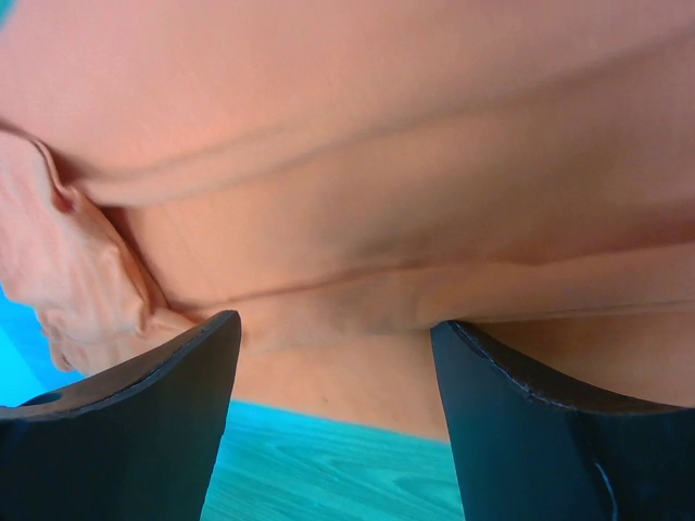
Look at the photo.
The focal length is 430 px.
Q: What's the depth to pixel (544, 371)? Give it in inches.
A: around 3.5 in
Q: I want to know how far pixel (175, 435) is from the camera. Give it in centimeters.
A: around 9.5 cm
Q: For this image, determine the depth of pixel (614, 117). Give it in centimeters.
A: around 9.6 cm
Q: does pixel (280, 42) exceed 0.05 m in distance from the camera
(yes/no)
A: yes
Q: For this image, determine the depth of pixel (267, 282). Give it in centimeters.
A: around 19.2 cm
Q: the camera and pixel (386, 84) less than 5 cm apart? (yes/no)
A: no
